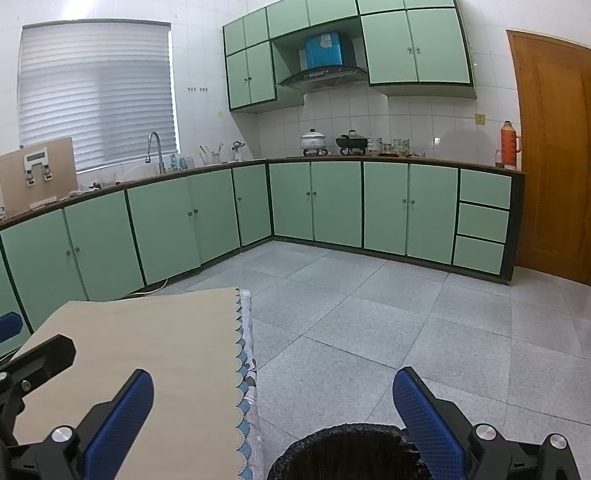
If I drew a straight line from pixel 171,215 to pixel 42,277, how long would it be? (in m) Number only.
0.992
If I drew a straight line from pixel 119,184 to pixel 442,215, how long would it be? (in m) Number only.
2.178
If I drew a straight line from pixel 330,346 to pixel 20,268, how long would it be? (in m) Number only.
1.732
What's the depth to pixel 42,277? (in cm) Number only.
125.1
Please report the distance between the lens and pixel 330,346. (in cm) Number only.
128.6
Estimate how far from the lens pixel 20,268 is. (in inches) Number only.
44.6
